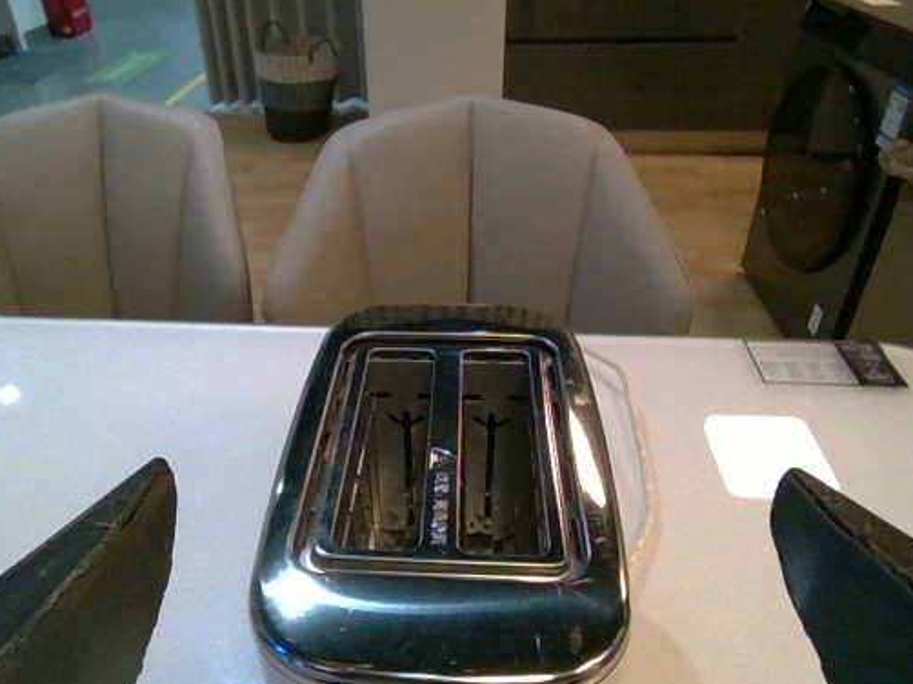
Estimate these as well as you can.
<question>How far to go forward till I'm level with the toaster near [441, 519]? Tell me briefly.</question>
<answer>15.3cm more.</answer>
<question>How far is the toaster near [441, 519] from the tool's pointing line, up or down, in the wrist camera image? Tell me briefly.</question>
<answer>15.8cm down relative to the gripper axis.</answer>
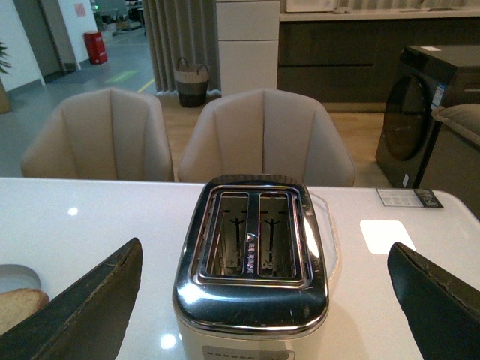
<question>How far to go forward till I'm level with the toaster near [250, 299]? Tell me briefly.</question>
<answer>10.9cm more.</answer>
<question>How far is the toaster from the tool's pointing line, up or down, in the wrist camera image? Tell me briefly.</question>
<answer>16.1cm down relative to the gripper axis.</answer>
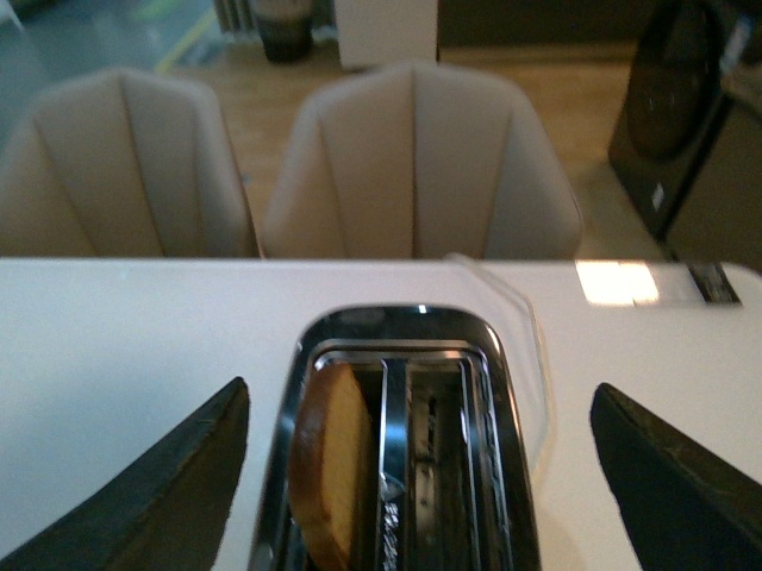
<question>How far to go forward till I'm level with the bread near [328, 457]? Tell me briefly.</question>
<answer>9.7cm more.</answer>
<question>How far is the bread near [328, 457] from the tool's pointing line, up or down, in the wrist camera image? Tell me briefly.</question>
<answer>13.2cm down relative to the gripper axis.</answer>
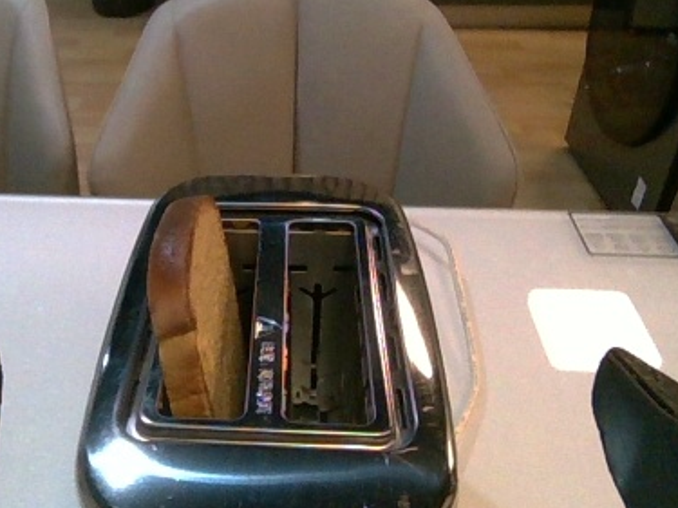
<question>How far to go forward till I'm level with the toaster near [273, 487]? Tell me briefly.</question>
<answer>10.5cm more.</answer>
<question>How far is the toaster near [273, 487] from the tool's pointing line, up or down, in the wrist camera image? Tell me briefly.</question>
<answer>15.7cm down relative to the gripper axis.</answer>
